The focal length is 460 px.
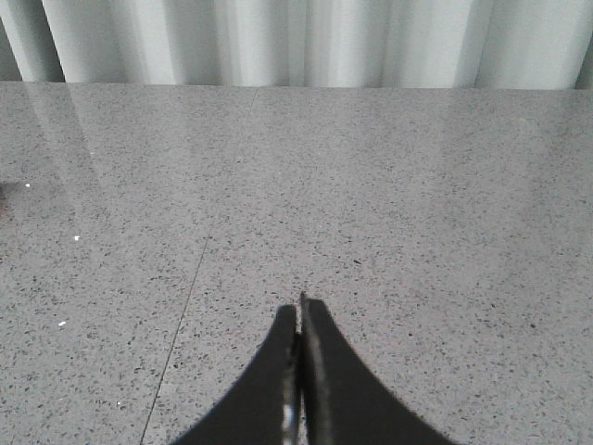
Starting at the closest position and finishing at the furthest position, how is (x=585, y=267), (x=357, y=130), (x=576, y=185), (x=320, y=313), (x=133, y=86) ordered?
(x=320, y=313), (x=585, y=267), (x=576, y=185), (x=357, y=130), (x=133, y=86)

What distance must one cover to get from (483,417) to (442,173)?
258mm

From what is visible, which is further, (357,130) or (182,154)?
(357,130)

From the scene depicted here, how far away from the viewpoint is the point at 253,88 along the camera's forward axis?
641mm

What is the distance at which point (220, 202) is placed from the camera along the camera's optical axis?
16.64 inches

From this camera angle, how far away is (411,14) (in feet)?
1.98

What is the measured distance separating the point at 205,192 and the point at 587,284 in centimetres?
32.5

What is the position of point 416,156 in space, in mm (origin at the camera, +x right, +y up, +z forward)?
(132, 59, 490)

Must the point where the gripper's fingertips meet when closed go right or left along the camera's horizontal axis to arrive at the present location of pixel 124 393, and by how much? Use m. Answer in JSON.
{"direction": "left", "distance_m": 0.102}

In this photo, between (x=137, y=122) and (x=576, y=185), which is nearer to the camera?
(x=576, y=185)

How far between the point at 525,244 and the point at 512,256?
21mm

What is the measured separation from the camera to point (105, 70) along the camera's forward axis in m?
0.67

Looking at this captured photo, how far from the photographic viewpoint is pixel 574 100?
1.977ft

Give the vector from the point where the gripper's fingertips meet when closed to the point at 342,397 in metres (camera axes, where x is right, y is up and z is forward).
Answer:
(0.005, 0.003, -0.044)

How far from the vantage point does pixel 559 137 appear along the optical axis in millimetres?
521

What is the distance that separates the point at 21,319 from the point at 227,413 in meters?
0.31

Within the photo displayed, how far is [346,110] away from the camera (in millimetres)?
582

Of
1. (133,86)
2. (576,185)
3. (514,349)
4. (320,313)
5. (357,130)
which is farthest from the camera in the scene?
(133,86)

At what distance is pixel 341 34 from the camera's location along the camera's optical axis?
0.60 m

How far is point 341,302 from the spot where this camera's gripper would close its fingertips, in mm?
214

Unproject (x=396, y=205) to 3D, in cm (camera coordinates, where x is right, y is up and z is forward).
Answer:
(9.4, 0.6, 41.9)

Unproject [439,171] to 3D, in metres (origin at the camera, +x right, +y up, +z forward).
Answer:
(0.149, 0.041, 0.466)

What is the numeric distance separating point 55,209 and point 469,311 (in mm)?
358

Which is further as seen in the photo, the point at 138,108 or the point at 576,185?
the point at 138,108

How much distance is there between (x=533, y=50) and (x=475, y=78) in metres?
0.08

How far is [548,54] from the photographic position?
60.8cm

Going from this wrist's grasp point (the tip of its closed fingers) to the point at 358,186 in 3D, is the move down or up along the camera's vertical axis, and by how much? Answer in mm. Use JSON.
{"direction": "up", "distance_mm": 56}
